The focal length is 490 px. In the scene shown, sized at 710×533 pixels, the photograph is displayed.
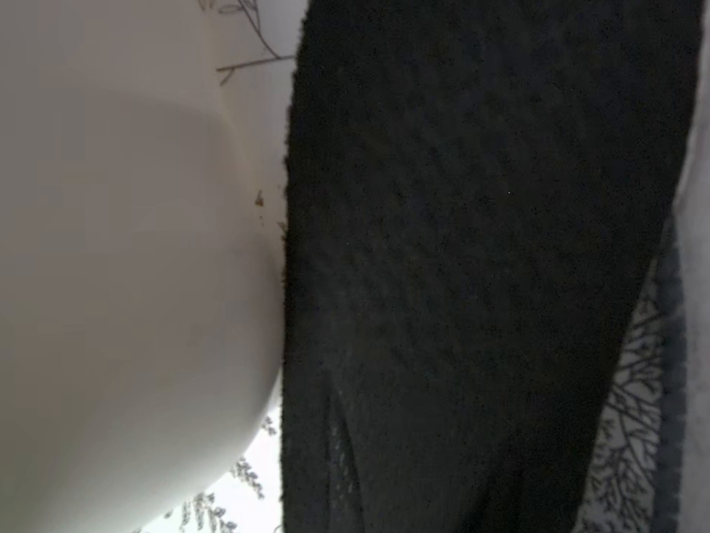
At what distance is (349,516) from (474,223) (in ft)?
0.211

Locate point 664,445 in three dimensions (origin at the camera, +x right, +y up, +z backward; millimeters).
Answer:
(50, -27, -68)

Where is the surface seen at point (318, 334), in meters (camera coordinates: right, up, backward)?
(-0.006, -0.013, -0.103)

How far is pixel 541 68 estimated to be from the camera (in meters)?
0.070

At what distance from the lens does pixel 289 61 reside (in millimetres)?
113

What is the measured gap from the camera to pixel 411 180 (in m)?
0.086

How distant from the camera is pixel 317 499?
10.9 cm

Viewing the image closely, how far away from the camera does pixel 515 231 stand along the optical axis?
2.92 inches

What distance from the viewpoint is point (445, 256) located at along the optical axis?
3.25 inches

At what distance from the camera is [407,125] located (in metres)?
0.085

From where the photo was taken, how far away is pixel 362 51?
0.090m

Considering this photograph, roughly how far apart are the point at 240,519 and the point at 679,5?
146 millimetres

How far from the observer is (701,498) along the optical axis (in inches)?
2.44

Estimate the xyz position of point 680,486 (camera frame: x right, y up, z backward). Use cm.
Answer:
(5.1, -3.2, -6.5)

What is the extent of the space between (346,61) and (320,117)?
11mm

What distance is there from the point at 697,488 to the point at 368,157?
0.075 m

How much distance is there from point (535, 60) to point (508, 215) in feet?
0.069

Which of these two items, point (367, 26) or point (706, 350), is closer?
point (706, 350)
